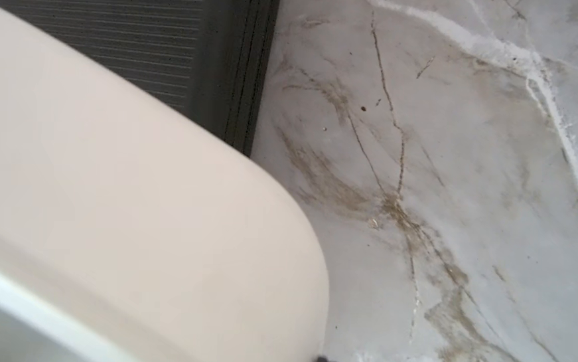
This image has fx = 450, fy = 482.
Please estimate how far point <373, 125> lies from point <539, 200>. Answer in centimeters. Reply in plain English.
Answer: Measured in 3D, the distance from point <373, 125> to point <539, 200> is 9.3 cm.
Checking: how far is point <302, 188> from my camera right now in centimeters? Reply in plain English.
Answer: The distance between the lens and point <302, 188> is 27.7 cm.
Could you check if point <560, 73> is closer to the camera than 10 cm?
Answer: no
